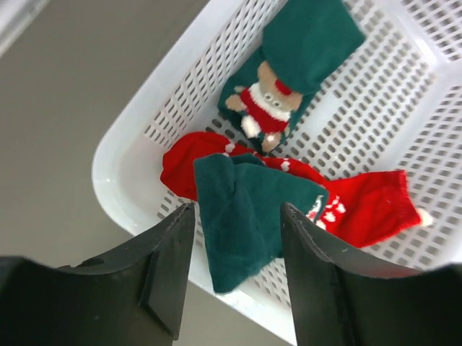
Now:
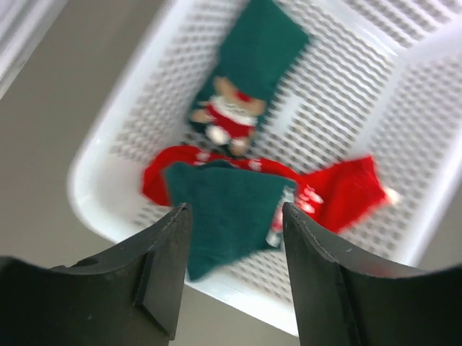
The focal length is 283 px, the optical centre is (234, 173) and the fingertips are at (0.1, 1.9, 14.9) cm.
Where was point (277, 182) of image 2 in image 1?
[304, 185]
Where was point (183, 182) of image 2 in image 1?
[218, 175]
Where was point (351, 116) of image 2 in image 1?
[384, 125]
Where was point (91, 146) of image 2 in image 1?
[119, 122]
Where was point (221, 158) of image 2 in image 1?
[250, 153]
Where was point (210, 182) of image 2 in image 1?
[242, 179]
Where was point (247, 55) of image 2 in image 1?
[294, 43]
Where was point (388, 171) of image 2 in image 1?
[419, 189]
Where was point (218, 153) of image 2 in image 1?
[246, 147]
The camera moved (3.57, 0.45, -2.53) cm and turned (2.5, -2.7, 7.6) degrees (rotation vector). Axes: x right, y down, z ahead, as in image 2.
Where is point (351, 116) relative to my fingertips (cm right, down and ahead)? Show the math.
Match in image 1: (384, 125)
Lens distortion: small
Without the rotation = (384, 125) rotated by (-2.5, 2.7, -7.6) degrees = (393, 116)
Shift in x = 393 − 351 = 42 px
Pixels from centre = 393 − 234 = 159 px
Depth = (focal length × move right − pixels from centre × move ahead) ÷ shift = (283 × 3.57 − 159 × (-2.53)) ÷ 42 = (1010.31 − (-402.27)) ÷ 42 = 1412.58 ÷ 42 = 33.6 cm
Right of the camera = (x − centre x) × depth ÷ focal length = (351 − 234) × 33.6 ÷ 283 = 13.9 cm
Down from the camera = (y − centre y) × depth ÷ focal length = (116 − 173) × 33.6 ÷ 283 = -6.8 cm
From the fingertips = (right, down, depth) − fingertips = (13.9, -6.8, 33.6) − (0.1, 1.9, 14.9) = (13.8, -8.7, 18.7) cm
Would the fingertips close on that exact spot? no
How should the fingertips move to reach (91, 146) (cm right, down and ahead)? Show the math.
Match in image 1: (119, 122)
Lens distortion: small
Without the rotation = (119, 122) rotated by (-2.5, 2.7, -7.6) degrees = (130, 150)
Shift in x = 130 − 91 = 39 px
Pixels from centre = 130 − 234 = -104 px
Depth = (focal length × move right − pixels from centre × move ahead) ÷ shift = (283 × 3.57 − (-104) × (-2.53)) ÷ 39 = (1010.31 − 263.12) ÷ 39 = 747.19 ÷ 39 = 19.2 cm
Right of the camera = (x − centre x) × depth ÷ focal length = (91 − 234) × 19.2 ÷ 283 = -9.7 cm
Down from the camera = (y − centre y) × depth ÷ focal length = (146 − 173) × 19.2 ÷ 283 = -1.8 cm
From the fingertips = (right, down, depth) − fingertips = (-9.7, -1.8, 19.2) − (0.1, 1.9, 14.9) = (-9.8, -3.7, 4.3) cm
Would the fingertips close on that exact spot? no
